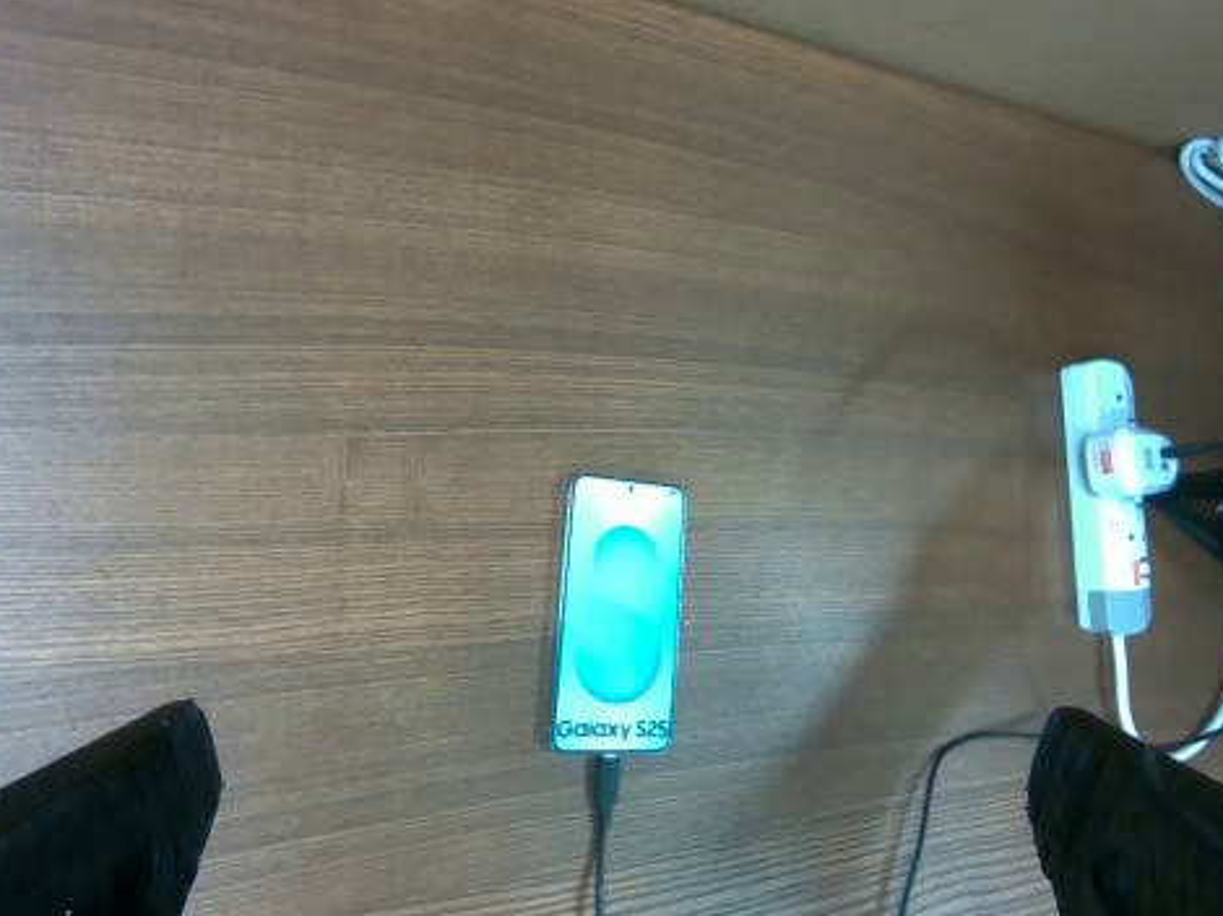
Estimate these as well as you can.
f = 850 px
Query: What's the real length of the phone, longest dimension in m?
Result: 0.142
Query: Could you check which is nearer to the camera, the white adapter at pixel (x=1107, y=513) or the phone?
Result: phone
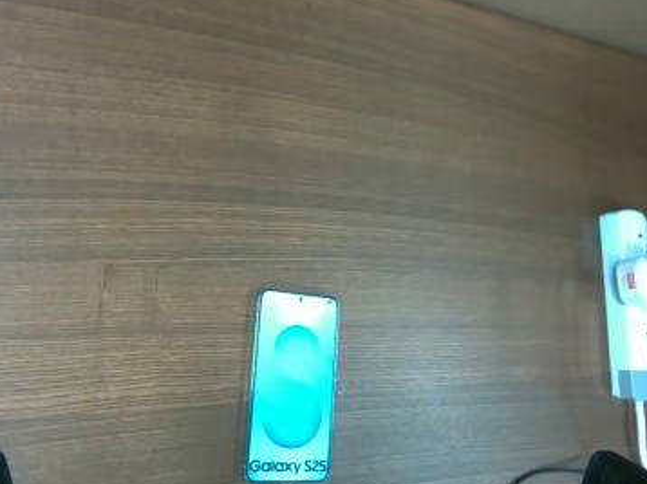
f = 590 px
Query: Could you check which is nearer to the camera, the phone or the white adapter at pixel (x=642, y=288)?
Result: phone
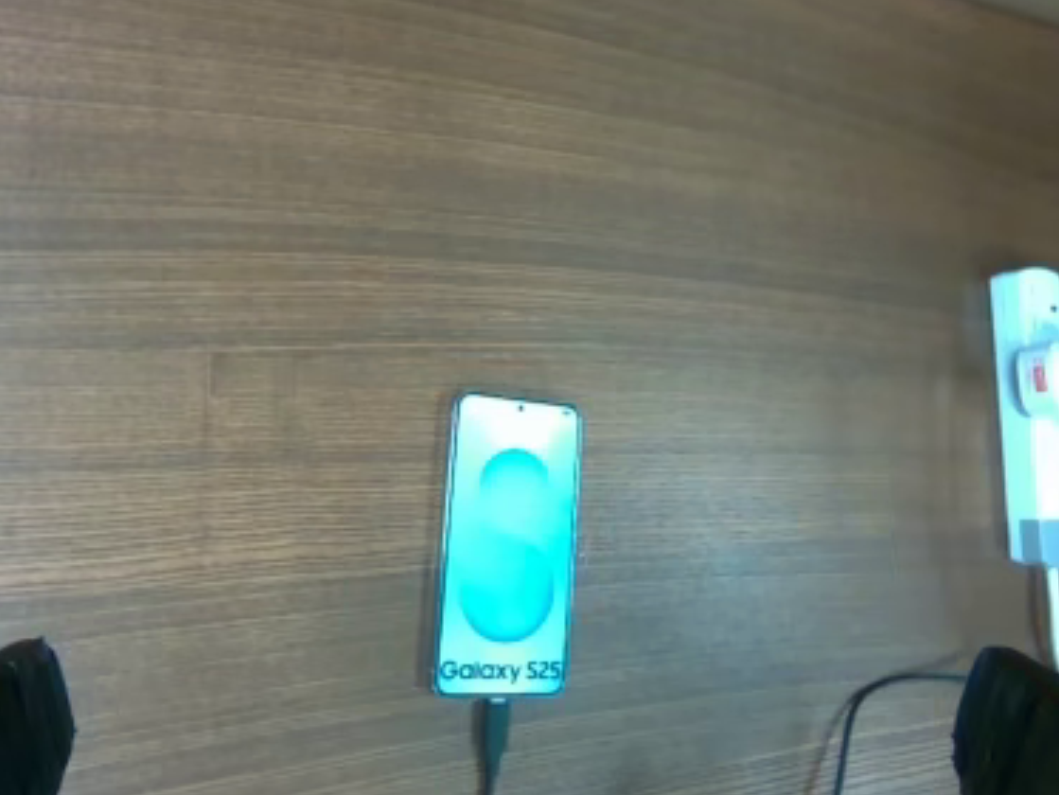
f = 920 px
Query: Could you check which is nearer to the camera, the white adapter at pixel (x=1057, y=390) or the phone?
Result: phone
